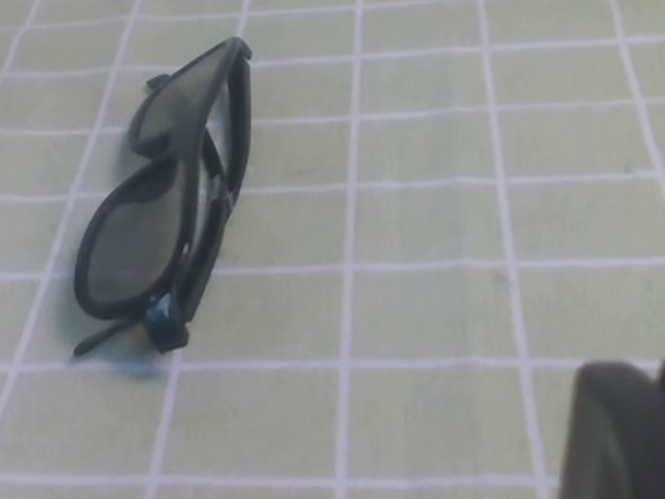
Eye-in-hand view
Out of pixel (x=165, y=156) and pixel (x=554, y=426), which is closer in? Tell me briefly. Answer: I'd say pixel (x=554, y=426).
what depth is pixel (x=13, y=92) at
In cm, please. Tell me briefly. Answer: 44.4 centimeters or so.
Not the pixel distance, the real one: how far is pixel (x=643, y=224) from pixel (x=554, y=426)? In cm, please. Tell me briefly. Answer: About 8.7 centimeters apart.
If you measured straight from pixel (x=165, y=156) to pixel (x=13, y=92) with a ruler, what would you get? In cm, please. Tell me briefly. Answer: About 11.6 centimeters.
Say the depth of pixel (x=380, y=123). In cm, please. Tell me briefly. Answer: Maybe 40.7 centimeters.
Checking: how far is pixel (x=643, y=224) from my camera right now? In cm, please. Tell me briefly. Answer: Pixel (x=643, y=224) sits about 35.5 centimeters away.
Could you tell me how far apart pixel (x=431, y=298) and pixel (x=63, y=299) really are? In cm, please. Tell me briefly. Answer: 11.6 centimeters or so.
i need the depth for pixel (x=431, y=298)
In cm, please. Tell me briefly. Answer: 33.7 centimeters, roughly.
